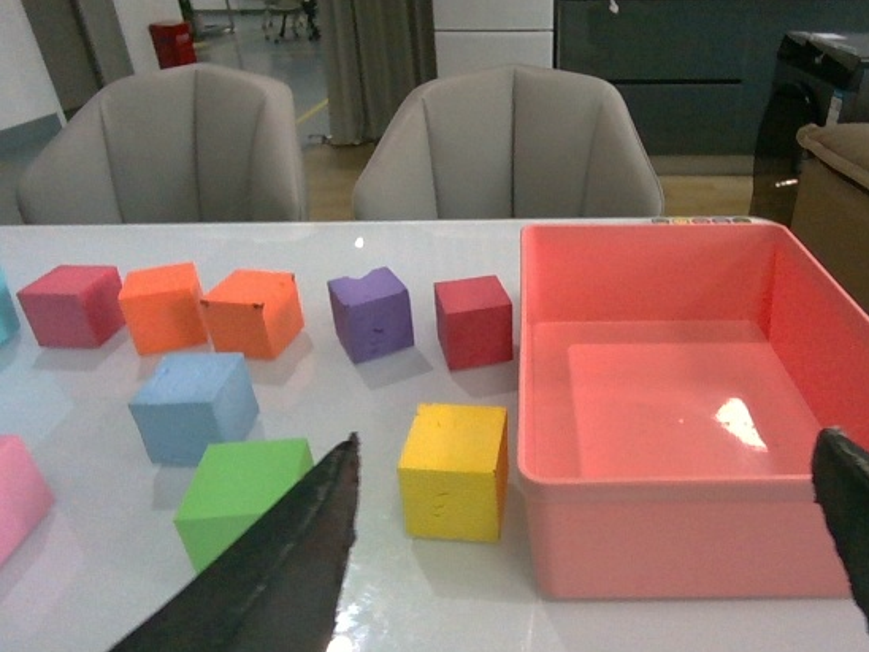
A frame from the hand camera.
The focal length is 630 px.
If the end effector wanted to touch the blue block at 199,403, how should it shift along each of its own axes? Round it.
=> 9 inches to the left, then 8 inches down, then 11 inches forward.
